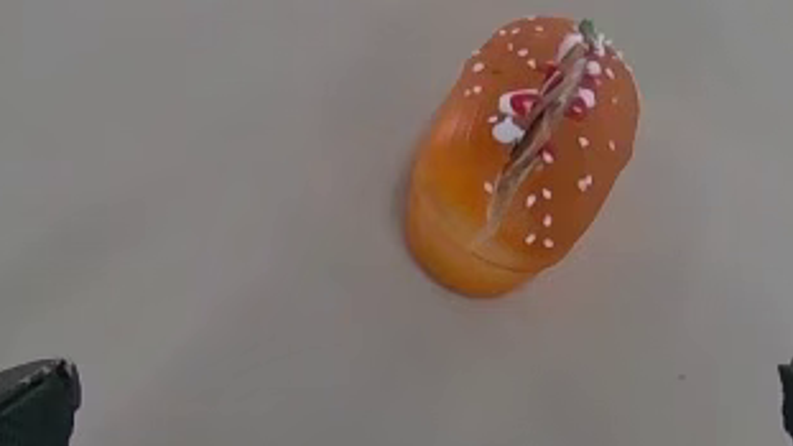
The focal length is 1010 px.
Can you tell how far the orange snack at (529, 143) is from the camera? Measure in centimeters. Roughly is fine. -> Seen from the camera, the orange snack at (529, 143) lies at a depth of 23 centimeters.
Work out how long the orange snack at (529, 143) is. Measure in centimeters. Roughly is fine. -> The object referred to as the orange snack at (529, 143) is roughly 7 centimeters long.
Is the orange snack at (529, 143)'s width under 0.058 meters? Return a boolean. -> True
